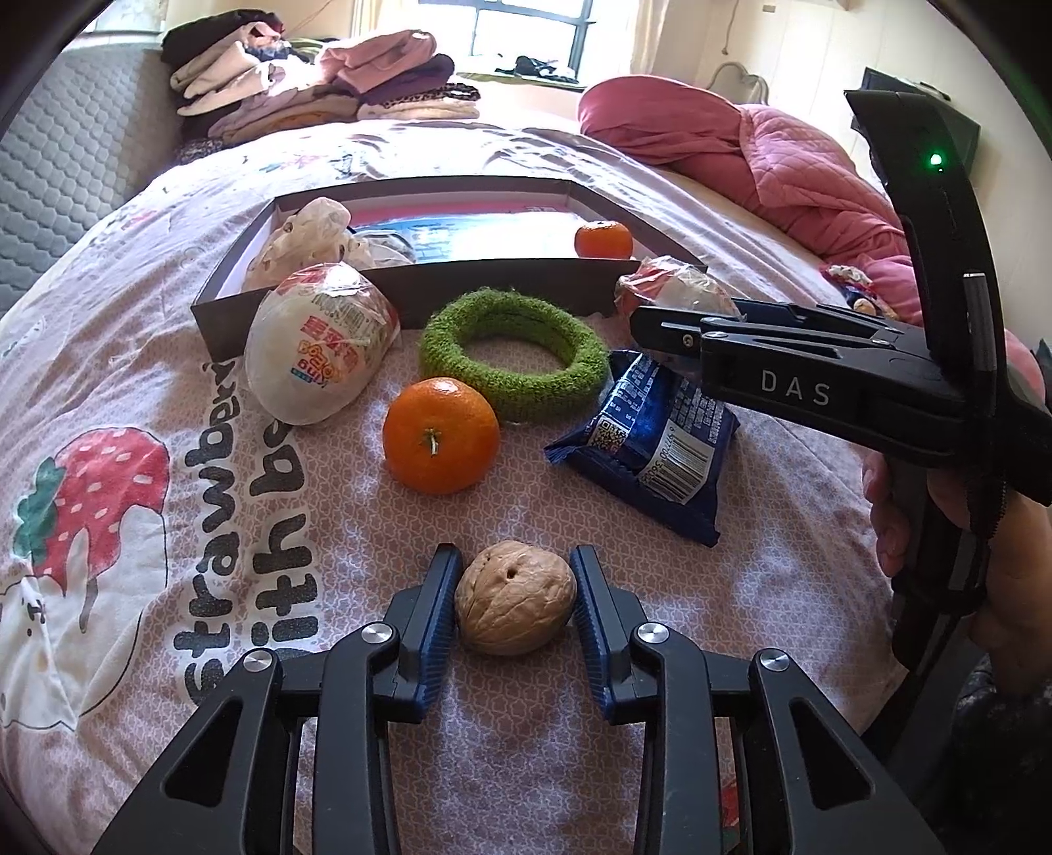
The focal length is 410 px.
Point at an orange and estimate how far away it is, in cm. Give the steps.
Pixel: (440, 429)
Opposite edges: (383, 447), (497, 424)
Size in the image = √((497 - 383)² + (447 - 424)²) = 116 px
Real size ≈ 3.7 cm
Distance from the camera = focal length · real size / size in the image = 410 · 3.7 / 116 = 13.1 cm
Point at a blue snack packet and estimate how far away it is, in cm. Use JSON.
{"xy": [655, 443], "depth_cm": 13.4}
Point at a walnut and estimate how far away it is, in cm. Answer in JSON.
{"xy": [517, 595], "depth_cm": 9.4}
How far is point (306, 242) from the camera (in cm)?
16.0
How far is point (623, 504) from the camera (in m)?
0.143
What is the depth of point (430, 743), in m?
0.084
